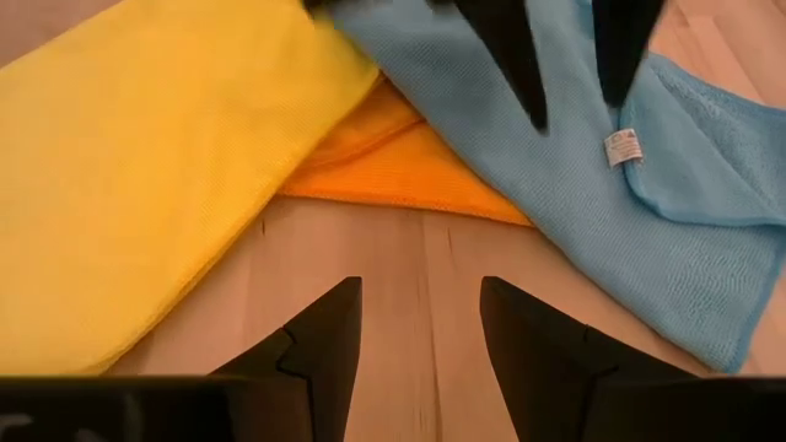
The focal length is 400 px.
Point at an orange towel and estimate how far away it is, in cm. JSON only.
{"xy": [405, 166], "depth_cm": 23.3}
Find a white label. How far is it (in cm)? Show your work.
Pixel: (623, 146)
Edge pixels: (605, 150), (640, 143)
Apparent size = sqrt((640 - 605)**2 + (150 - 143)**2) = 36 px
Real size ~ 2.0 cm
Depth = focal length * real size / apparent size = 400 * 2.0 / 36 = 22.2 cm
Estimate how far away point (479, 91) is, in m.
0.229
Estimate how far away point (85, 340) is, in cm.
17.4
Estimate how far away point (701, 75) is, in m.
0.296
